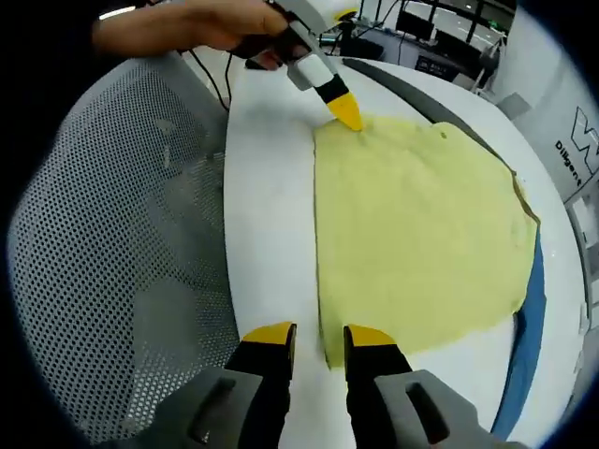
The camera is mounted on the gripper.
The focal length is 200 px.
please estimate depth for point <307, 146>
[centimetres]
20.5
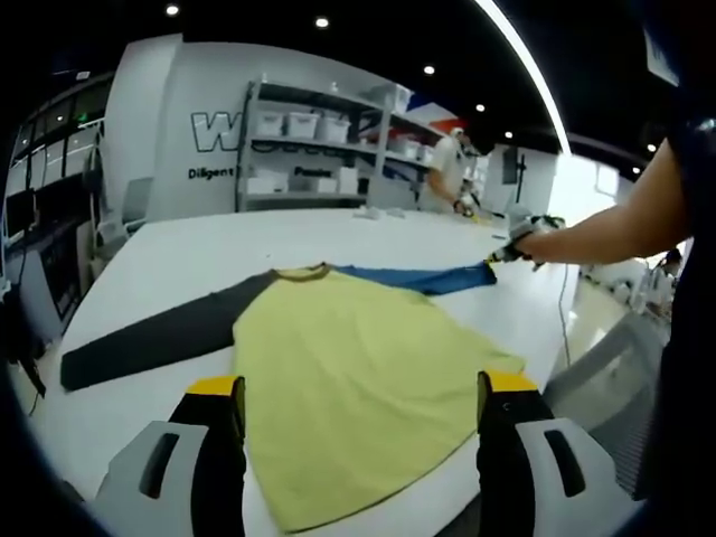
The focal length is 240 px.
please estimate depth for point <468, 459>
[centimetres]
15.4
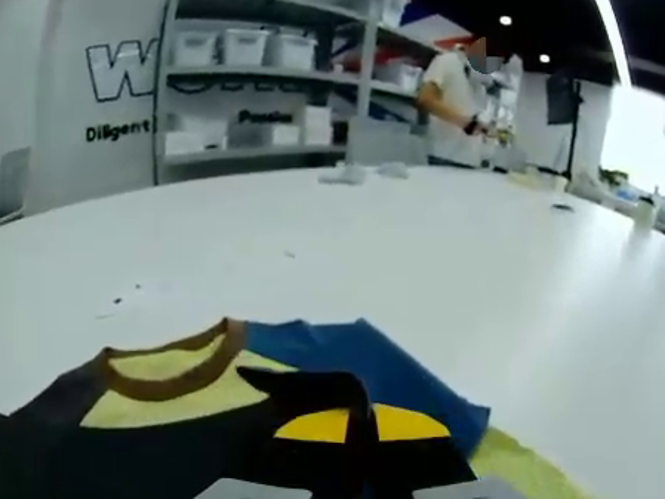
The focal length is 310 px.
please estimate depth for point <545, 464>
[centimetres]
13.3
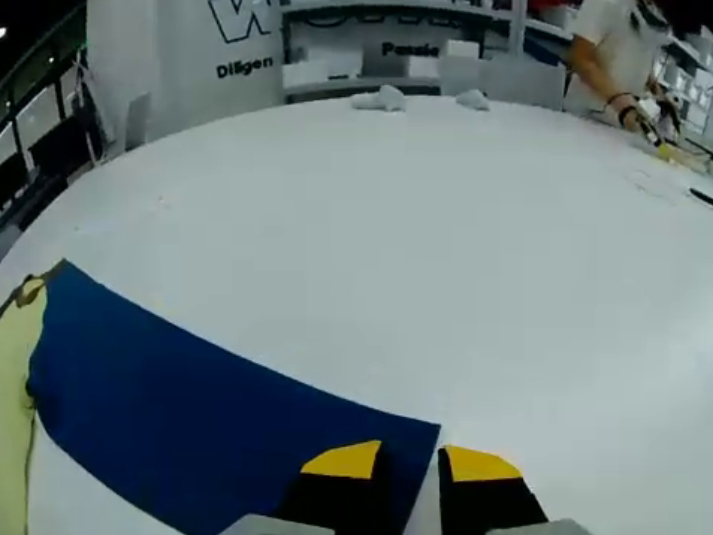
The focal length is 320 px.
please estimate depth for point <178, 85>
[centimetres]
196.2
